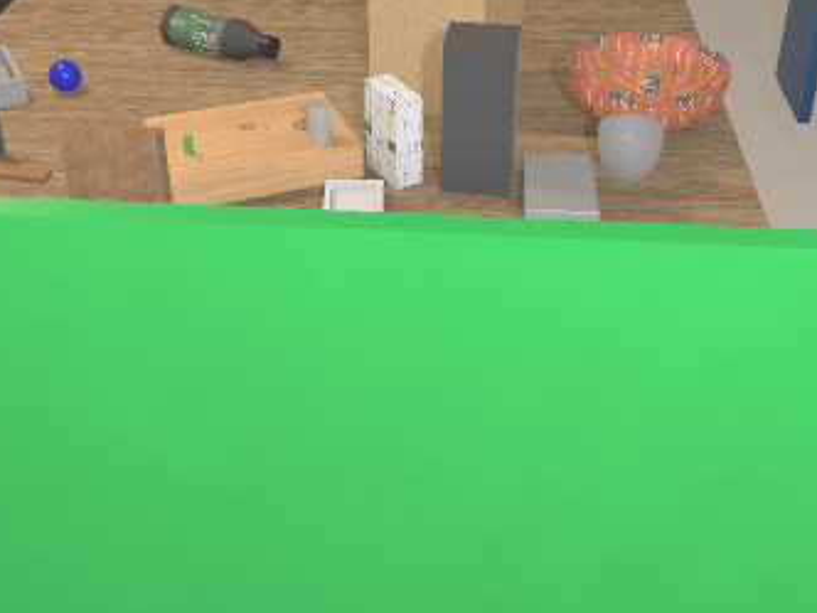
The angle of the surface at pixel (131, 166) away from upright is 0 degrees.
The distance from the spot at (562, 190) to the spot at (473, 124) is 0.110 m.
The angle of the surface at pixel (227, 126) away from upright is 89 degrees.
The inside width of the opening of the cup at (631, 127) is 0.063 m.
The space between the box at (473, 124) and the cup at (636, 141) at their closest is 0.086 m.
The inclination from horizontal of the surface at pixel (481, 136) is 90 degrees.
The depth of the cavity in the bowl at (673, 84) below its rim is 0.066 m.
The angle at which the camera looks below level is 36 degrees.
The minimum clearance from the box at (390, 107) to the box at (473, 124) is 0.022 m.
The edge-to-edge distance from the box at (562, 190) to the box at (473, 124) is 0.009 m.
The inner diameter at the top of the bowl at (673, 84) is 0.176 m.
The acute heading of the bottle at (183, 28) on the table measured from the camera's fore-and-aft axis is 61 degrees.
